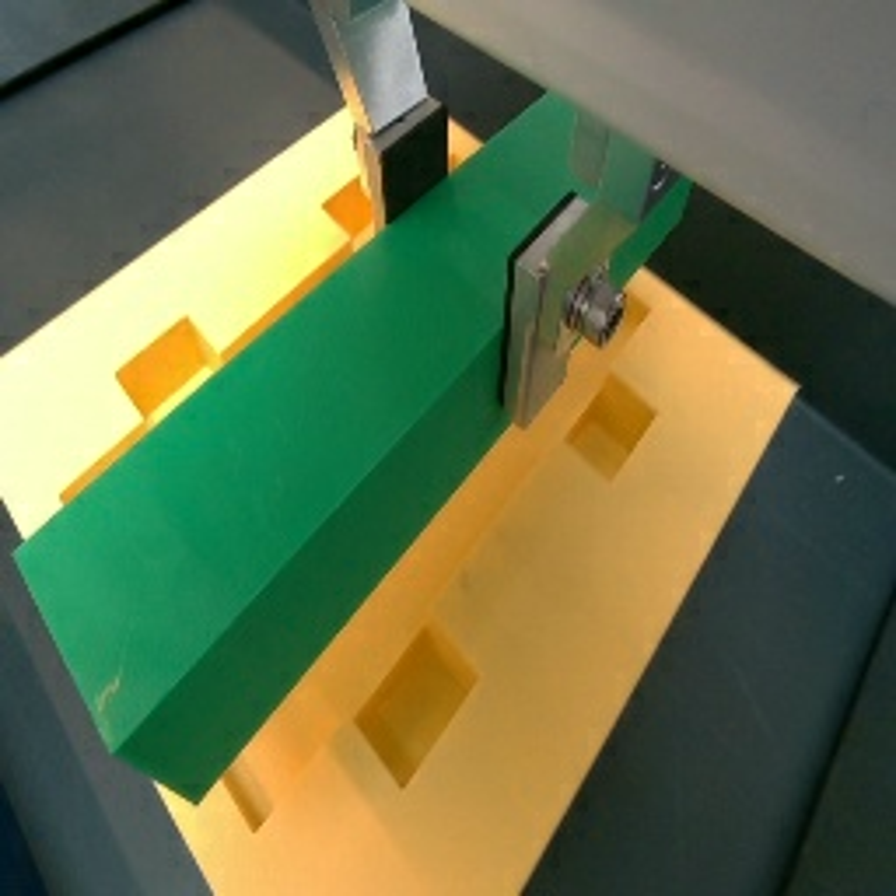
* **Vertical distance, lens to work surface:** 22 cm
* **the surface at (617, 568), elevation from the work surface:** 5 cm
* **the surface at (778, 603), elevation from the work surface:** 0 cm
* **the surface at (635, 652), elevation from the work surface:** 5 cm
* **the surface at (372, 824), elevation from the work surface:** 5 cm
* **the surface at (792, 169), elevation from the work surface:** 19 cm
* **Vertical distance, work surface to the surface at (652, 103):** 18 cm
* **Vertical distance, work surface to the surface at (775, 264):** 4 cm
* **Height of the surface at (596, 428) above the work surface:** 3 cm
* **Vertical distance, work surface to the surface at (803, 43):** 19 cm
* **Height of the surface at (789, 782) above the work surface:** 0 cm
